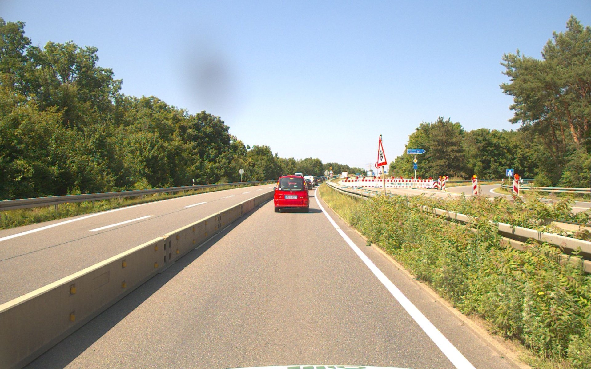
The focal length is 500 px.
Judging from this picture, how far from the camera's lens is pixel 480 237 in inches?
266

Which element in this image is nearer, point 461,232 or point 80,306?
point 80,306

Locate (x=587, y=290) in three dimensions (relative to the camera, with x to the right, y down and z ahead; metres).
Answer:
(2.61, 0.95, 4.53)

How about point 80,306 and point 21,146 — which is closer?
point 80,306

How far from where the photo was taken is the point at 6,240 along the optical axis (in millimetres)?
11966

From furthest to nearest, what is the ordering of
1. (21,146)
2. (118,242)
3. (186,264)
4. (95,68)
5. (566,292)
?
(95,68) > (21,146) > (118,242) > (186,264) > (566,292)

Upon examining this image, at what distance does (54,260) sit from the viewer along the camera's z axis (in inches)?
362

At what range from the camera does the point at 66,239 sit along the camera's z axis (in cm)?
1238

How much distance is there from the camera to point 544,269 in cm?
469

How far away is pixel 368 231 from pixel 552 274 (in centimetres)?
724

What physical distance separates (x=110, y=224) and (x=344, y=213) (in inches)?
336

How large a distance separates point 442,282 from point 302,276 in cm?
224

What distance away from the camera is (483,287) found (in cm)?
567

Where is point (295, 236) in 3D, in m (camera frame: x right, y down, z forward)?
(-0.13, 1.41, 13.25)

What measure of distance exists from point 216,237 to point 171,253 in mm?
4188

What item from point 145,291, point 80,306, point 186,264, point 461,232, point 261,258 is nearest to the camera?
point 80,306

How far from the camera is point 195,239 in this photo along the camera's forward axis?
34.8 feet

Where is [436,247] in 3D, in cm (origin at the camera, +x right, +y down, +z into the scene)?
(195, 90, 714)

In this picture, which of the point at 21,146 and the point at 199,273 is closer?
the point at 199,273

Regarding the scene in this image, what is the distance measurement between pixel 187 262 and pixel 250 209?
574 inches

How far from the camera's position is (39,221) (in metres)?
17.2

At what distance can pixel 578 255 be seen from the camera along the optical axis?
5.04 m

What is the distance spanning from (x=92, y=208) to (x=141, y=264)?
1623 cm
